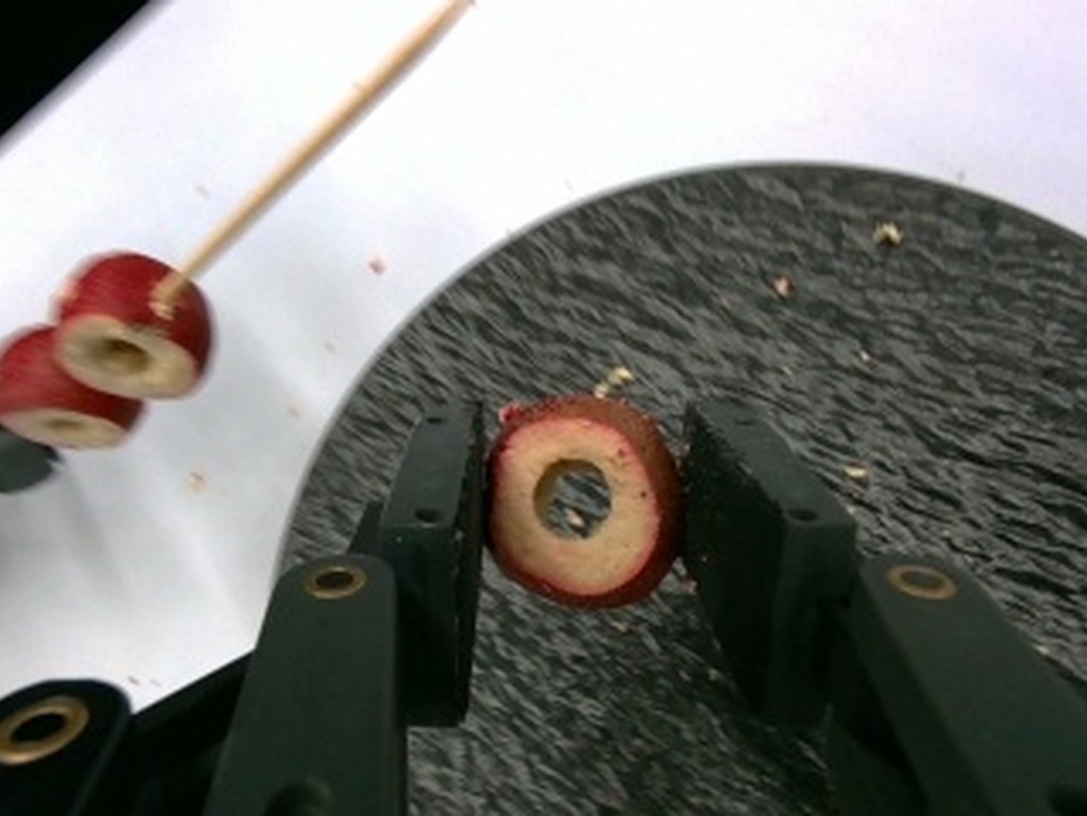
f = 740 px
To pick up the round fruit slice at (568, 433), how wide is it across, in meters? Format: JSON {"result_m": 0.022}
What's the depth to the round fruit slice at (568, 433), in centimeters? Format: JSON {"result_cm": 8.6}
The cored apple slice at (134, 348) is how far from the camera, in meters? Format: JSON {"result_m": 0.142}
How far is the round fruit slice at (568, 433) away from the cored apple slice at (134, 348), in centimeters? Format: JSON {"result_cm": 9.9}
